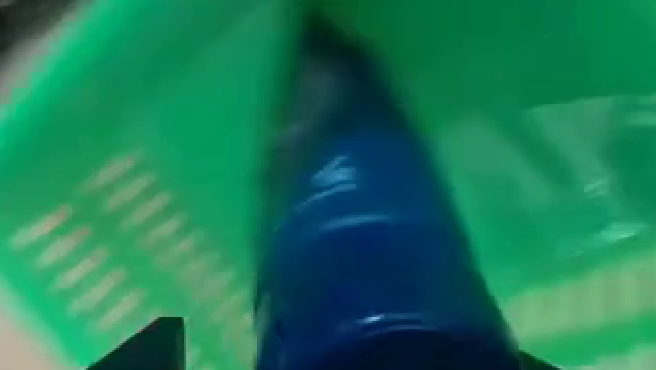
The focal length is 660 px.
<question>What's the range from the camera to the point at (70,299)?</question>
<answer>15.5 centimetres</answer>
<question>How far off is the point at (15,334) from whoever took this picture?</question>
<answer>26.0 centimetres</answer>
<question>Is the green basket @ (97,223) nearer than 10 centimetres to the camera or not? Answer yes or no.</question>
<answer>no</answer>
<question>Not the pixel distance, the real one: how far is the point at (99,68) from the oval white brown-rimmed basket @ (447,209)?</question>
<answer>not in frame</answer>
